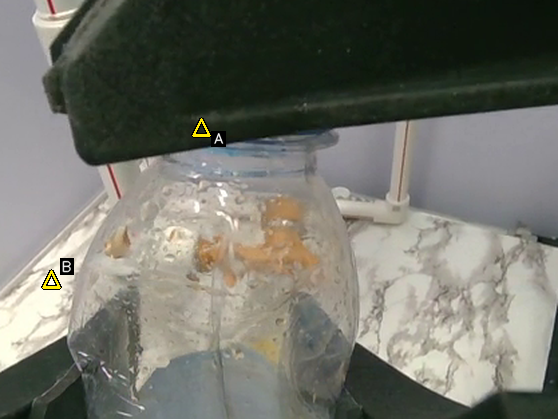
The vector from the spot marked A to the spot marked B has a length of 0.783 metres.
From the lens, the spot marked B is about 0.764 metres away.
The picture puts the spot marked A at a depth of 0.065 metres.
